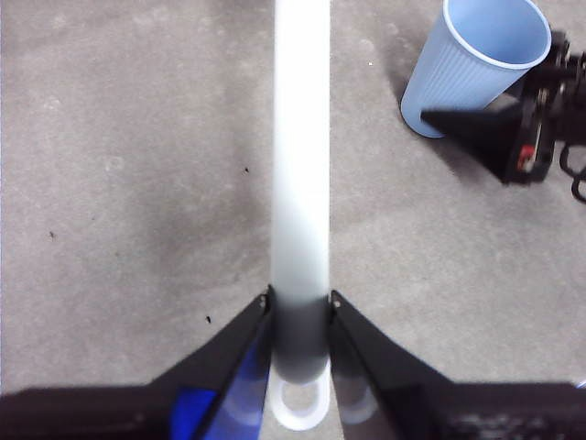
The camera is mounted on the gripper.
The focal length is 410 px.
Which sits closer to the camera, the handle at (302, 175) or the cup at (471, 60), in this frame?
The handle, by the look of it.
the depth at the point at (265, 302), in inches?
Around 5 inches.
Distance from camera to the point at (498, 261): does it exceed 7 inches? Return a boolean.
true
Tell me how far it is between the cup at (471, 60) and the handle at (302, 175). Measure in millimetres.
~227 millimetres
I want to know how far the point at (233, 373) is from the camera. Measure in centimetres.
It's roughly 9 centimetres from the lens.
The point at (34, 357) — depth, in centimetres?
26 centimetres or so.
